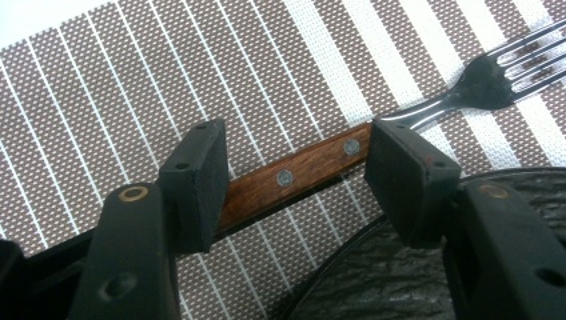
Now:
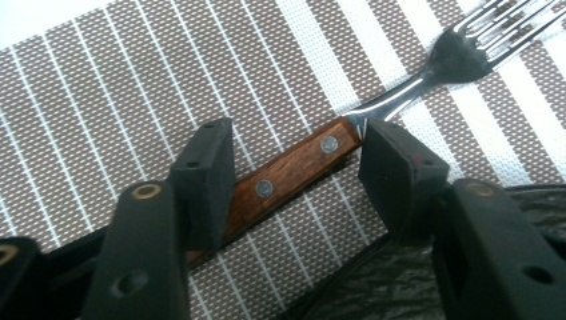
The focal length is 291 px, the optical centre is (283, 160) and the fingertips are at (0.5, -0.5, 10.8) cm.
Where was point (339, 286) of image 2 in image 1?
[341, 261]
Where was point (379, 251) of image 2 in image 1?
[379, 229]
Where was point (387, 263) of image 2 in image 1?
[386, 240]
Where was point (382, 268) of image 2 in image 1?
[381, 245]
